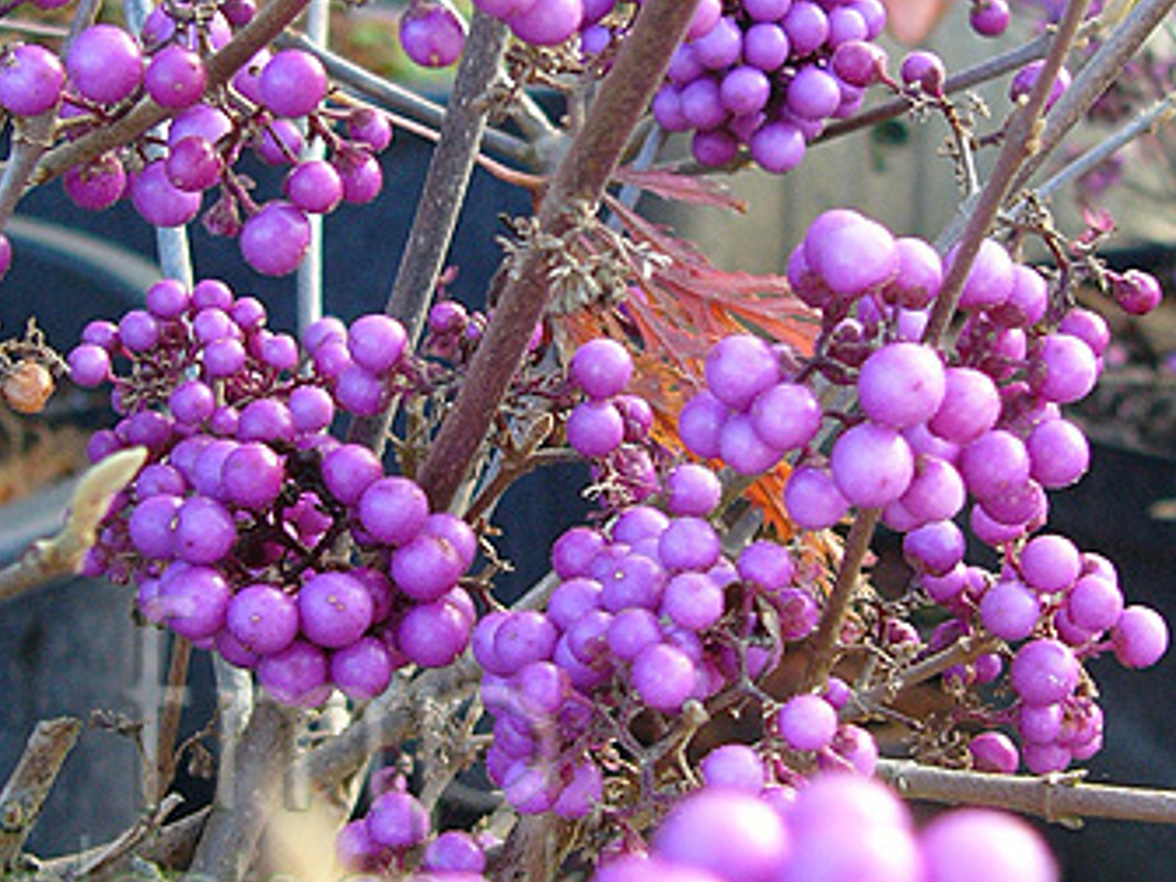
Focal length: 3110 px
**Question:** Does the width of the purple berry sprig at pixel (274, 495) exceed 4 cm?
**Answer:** no

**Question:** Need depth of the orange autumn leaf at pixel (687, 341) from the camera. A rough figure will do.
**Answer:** approx. 19 cm

